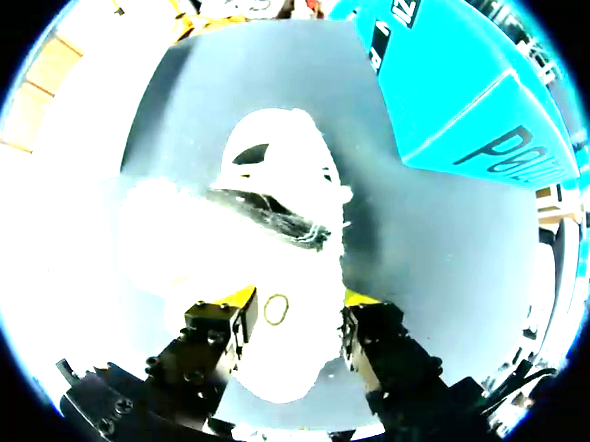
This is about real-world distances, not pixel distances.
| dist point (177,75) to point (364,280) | 38.7 cm |
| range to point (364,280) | 17.2 cm |
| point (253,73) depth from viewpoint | 19.7 cm |
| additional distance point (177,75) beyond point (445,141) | 9.3 cm |
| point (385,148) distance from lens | 18.1 cm |
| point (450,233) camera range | 17.0 cm |
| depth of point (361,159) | 18.1 cm |
